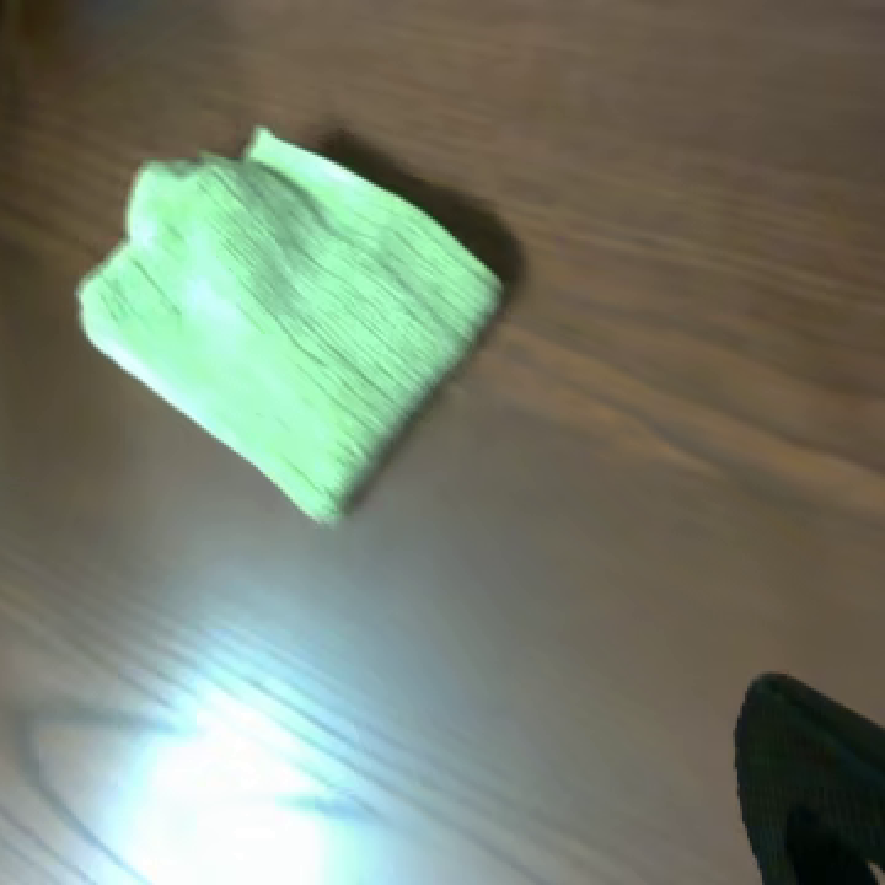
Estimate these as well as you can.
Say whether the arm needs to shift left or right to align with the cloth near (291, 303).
Confirmed: left.
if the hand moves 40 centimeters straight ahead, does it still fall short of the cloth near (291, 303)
No
